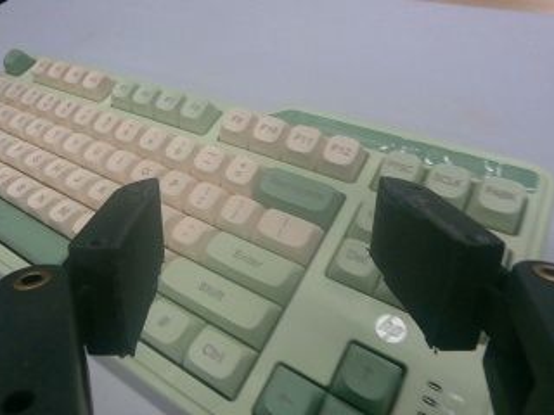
How much is the distance from the keyboard seen at column 137, row 130 to the surface at column 180, row 47, in inches? Just the number.

6.2

Can you tell how far the keyboard seen at column 137, row 130 is from the camera, in inches? Just the number.

8.0

Camera-to-surface at column 411, row 37 range, in inches? Just the number.

11.6

